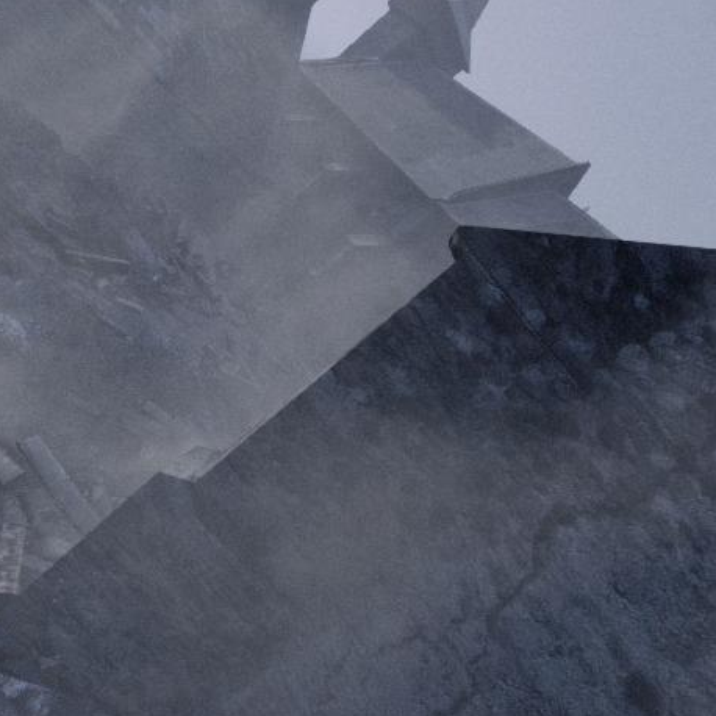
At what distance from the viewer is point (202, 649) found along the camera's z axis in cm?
353

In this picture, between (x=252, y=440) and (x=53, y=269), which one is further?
(x=53, y=269)

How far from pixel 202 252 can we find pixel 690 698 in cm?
1489

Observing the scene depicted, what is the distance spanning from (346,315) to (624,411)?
53.7 feet

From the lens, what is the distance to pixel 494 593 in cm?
295

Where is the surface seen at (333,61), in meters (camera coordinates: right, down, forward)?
(-1.23, -15.45, 26.15)

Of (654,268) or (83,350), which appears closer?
(654,268)

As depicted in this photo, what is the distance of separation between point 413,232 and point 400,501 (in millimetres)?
16692

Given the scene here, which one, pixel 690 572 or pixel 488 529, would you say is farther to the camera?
pixel 488 529

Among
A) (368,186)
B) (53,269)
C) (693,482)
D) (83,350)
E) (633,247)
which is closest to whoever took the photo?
(693,482)

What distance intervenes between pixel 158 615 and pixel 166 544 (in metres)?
0.54

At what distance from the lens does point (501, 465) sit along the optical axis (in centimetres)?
320

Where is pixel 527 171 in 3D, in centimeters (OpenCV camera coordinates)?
(701, -769, 2050)

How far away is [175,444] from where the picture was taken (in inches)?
281

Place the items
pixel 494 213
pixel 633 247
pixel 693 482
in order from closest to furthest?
1. pixel 693 482
2. pixel 633 247
3. pixel 494 213

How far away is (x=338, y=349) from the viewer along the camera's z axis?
18.7 m

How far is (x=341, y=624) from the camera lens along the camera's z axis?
3.30 m

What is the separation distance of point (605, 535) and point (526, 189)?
65.3 feet

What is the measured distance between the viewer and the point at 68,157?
10.5 meters

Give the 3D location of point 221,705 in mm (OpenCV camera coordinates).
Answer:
(-946, 2415, 3484)

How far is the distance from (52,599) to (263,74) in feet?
57.9

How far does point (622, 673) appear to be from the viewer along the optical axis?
2.55 m

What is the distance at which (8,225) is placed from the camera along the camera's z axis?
7.94 meters
